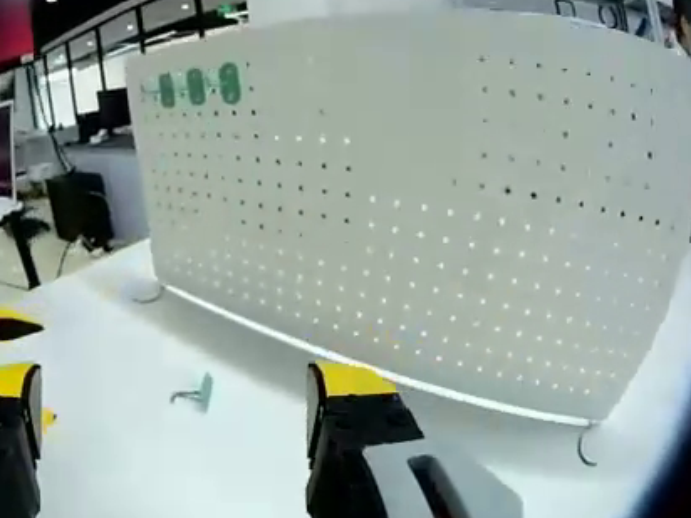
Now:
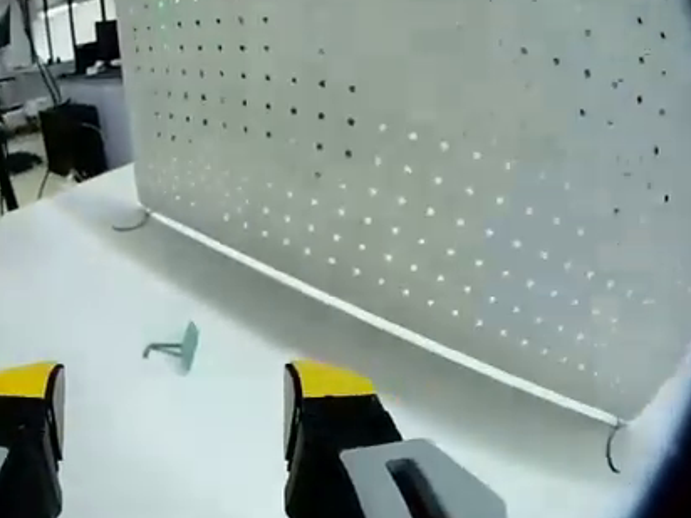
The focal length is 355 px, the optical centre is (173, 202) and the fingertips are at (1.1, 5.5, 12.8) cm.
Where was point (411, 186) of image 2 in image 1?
[396, 265]
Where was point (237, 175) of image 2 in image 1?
[241, 255]
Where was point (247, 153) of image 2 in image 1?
[249, 238]
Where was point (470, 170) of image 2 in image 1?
[447, 249]
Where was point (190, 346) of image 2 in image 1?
[207, 392]
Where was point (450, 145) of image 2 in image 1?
[427, 232]
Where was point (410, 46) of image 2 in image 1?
[390, 148]
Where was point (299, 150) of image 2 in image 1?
[293, 236]
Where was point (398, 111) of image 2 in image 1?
[384, 207]
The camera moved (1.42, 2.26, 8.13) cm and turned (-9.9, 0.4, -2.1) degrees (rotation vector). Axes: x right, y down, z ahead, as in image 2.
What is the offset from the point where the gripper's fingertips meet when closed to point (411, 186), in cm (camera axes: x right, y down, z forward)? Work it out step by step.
In image 1: (396, 265)
Lens distortion: too large to triangulate
Estimated depth ≈ 21.9 cm
Right of the camera ≈ 17.5 cm
Down from the camera ≈ -1.1 cm
Offset = (right, down, depth) − fingertips = (17.5, -1.1, 21.9) − (1.1, 5.5, 12.8) = (16.4, -6.6, 9.1) cm
If I closed now, would that point be between the fingertips? no
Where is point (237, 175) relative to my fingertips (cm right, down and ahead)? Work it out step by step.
In image 1: (241, 255)
Lens distortion: too large to triangulate
Estimated depth ≈ 35.3 cm
Right of the camera = (x − centre x) × depth / focal length = (237 − 173) × 35.3 / 355 = 6.4 cm
Down from the camera = (y − centre y) × depth / focal length = (175 − 202) × 35.3 / 355 = -2.7 cm
Offset = (right, down, depth) − fingertips = (6.4, -2.7, 35.3) − (1.1, 5.5, 12.8) = (5.3, -8.2, 22.5) cm
If I closed now, would that point be between the fingertips? no
